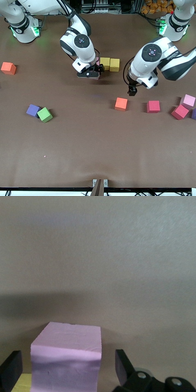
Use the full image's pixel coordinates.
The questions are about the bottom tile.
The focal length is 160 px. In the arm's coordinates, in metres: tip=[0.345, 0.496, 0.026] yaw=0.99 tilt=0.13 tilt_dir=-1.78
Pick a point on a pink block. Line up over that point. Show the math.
Pink block: pixel (66, 368)
Spot straight below the gripper: (69, 351)
Offset right in the image ≈ 0.003 m
Offset up in the image ≈ 0.001 m
Image right, in the arm's axes = (cos(yaw), sin(yaw)) = (cos(0.99), sin(0.99)) = (0.549, 0.836)
Image up, in the arm's axes = (-sin(yaw), cos(yaw)) = (-0.836, 0.549)
Move = offset right × image right + offset up × image up = 0.003 × (0.549, 0.836) + 0.001 × (-0.836, 0.549) = (0.001, 0.003) m
Goal = tip + move = (0.345, 0.496) + (0.001, 0.003) = (0.346, 0.499) m
Distance to move = √(0.001² + 0.003²) = 0.003 m
Lined up to begin with (within 0.02 m)? 0.003 < 0.02, so yes
